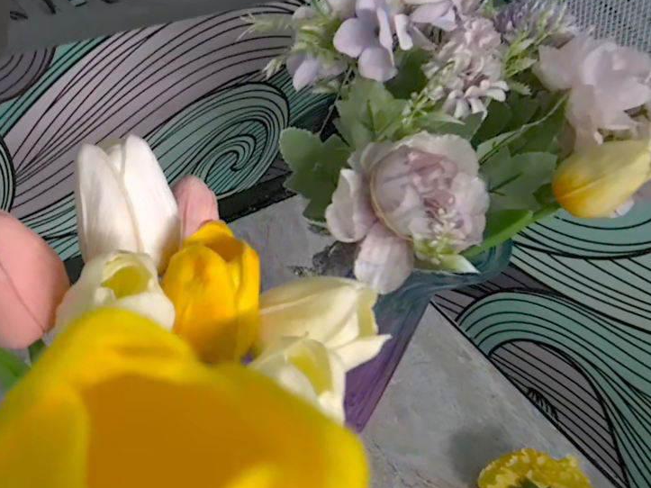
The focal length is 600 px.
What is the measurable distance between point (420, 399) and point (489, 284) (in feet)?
0.570

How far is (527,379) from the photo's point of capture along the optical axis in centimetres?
75.1

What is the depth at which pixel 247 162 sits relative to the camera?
695 mm

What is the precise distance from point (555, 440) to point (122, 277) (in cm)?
57.3

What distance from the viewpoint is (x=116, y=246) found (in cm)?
17.4

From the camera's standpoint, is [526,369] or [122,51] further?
[526,369]

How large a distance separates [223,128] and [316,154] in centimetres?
30.8

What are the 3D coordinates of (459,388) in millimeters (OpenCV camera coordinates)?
(113, 126, 647)

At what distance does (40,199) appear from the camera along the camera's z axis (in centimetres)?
49.1

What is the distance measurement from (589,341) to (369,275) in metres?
0.456

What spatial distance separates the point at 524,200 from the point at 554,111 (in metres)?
0.048

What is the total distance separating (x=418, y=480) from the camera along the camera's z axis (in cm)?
56.2

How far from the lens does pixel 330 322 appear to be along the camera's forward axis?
7.76 inches

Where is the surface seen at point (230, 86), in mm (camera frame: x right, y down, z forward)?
(-91, -141, 583)

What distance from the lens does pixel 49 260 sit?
17.1 centimetres

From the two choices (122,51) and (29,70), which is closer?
(29,70)

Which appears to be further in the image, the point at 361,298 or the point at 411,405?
the point at 411,405

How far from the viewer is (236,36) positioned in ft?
1.775

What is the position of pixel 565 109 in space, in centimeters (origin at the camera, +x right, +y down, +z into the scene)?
(12.1, -6.9, 39.1)

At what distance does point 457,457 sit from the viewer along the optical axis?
0.594 meters

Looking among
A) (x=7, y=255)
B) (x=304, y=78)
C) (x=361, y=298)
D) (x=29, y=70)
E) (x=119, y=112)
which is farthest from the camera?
(x=119, y=112)

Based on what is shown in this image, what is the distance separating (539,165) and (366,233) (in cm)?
13.4

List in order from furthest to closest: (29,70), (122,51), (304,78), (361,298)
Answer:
1. (122,51)
2. (29,70)
3. (304,78)
4. (361,298)
